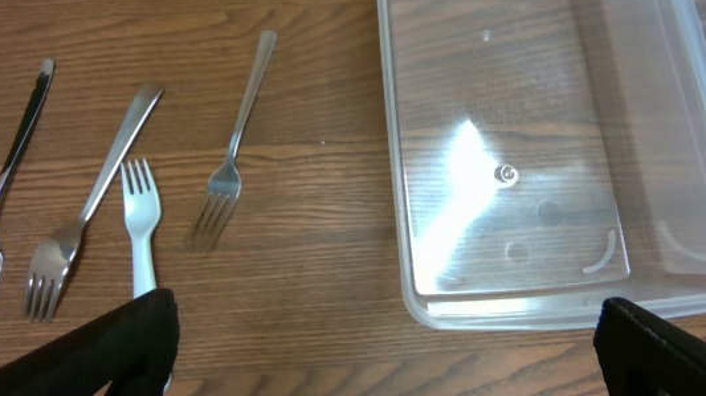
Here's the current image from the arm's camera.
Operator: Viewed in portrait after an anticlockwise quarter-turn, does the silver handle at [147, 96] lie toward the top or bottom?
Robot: bottom
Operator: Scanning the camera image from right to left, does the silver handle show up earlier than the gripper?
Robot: no
